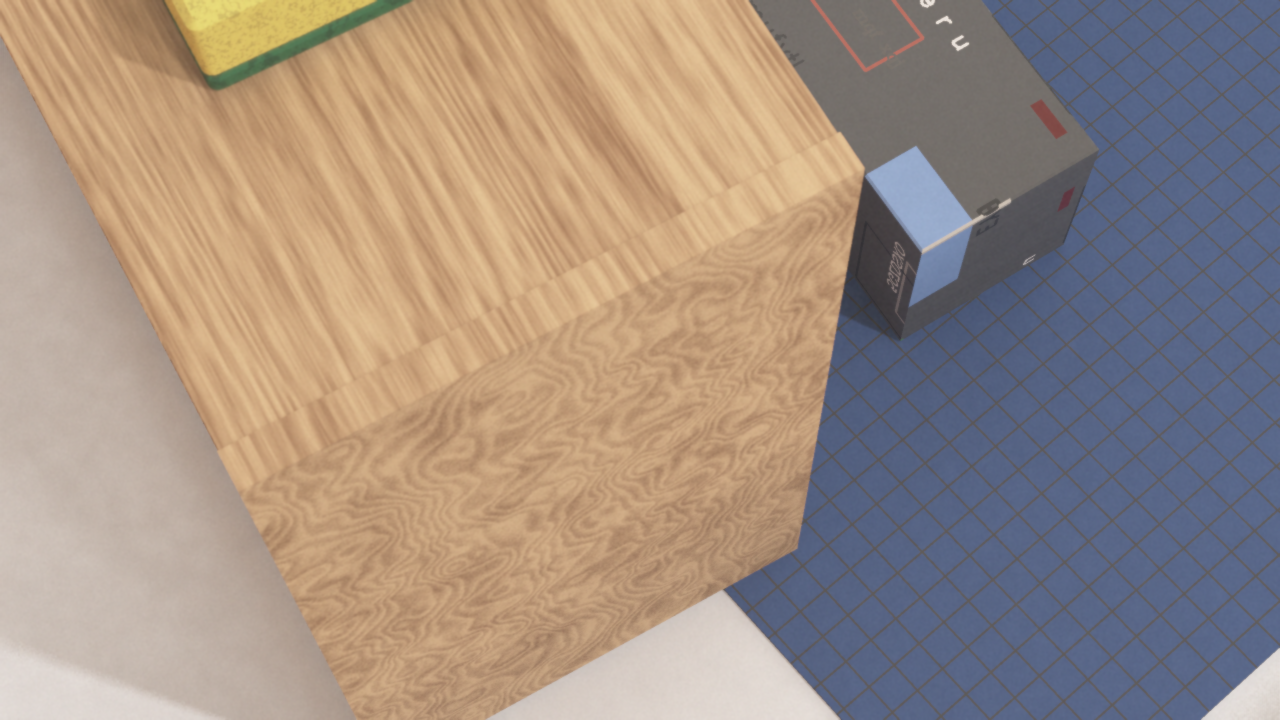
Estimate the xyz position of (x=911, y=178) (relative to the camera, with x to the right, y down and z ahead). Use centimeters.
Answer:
(8.8, -5.9, 74.2)

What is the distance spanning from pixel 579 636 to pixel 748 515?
6.8cm

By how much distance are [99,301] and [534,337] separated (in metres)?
0.355

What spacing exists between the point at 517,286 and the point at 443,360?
0.078 ft

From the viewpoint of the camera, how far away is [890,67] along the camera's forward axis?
758 millimetres

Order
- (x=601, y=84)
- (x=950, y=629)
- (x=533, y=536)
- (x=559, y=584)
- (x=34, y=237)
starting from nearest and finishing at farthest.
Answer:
1. (x=601, y=84)
2. (x=533, y=536)
3. (x=559, y=584)
4. (x=950, y=629)
5. (x=34, y=237)

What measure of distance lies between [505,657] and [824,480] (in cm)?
14.1

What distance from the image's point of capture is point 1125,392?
0.792 meters

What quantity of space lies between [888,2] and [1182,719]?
0.256 metres

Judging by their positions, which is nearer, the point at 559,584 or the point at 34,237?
the point at 559,584

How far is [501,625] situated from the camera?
66.9 centimetres

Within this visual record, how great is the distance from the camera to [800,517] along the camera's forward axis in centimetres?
74.0

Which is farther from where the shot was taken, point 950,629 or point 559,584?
point 950,629

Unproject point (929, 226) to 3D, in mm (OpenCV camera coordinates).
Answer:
(93, -43, 736)

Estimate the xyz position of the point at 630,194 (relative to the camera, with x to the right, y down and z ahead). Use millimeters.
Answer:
(-2, -37, 513)

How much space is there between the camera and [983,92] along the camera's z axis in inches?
29.69

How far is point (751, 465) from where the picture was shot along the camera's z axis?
0.663 metres

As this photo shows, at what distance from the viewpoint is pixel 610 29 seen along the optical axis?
0.529 metres

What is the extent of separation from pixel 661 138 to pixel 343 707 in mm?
306

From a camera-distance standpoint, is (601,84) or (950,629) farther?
(950,629)

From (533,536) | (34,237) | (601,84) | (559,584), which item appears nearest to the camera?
(601,84)

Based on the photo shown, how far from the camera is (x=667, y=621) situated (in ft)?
2.508

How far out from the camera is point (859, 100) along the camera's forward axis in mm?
753
